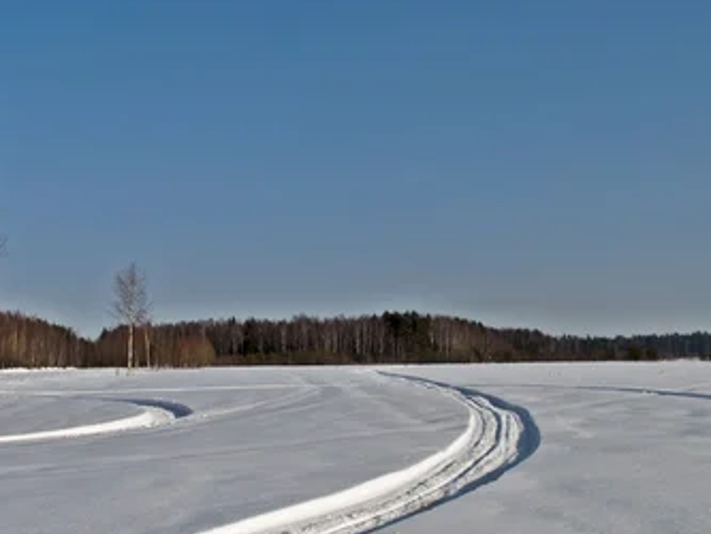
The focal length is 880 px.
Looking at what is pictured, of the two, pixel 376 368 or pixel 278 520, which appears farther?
pixel 376 368

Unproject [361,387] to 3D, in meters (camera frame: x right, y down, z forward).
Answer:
(0.18, 3.68, 26.85)

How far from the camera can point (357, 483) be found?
7.66 metres

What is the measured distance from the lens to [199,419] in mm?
16399

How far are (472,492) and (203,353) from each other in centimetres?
6999

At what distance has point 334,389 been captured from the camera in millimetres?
25853

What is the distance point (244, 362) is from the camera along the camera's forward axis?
76.1 metres

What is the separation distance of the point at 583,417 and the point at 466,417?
2059 mm

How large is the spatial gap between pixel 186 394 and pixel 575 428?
1482cm

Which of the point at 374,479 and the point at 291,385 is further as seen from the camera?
the point at 291,385

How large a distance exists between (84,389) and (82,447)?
19.8 m

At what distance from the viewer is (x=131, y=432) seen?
1373 cm

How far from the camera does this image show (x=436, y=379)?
1396 inches

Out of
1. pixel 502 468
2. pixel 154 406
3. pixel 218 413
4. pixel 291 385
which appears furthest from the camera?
pixel 291 385

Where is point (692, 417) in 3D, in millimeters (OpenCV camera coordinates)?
(5723, 2579, 15418)

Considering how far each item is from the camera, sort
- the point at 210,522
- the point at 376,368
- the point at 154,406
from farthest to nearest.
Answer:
the point at 376,368 > the point at 154,406 > the point at 210,522

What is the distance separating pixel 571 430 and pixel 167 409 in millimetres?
10855

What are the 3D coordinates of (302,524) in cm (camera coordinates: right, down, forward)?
(-38, 184, 623)

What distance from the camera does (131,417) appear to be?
17.1 m

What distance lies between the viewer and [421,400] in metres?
20.7

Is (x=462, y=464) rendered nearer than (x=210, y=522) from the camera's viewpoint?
No

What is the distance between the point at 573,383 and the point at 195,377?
1720cm

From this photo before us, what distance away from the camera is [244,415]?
55.6 ft
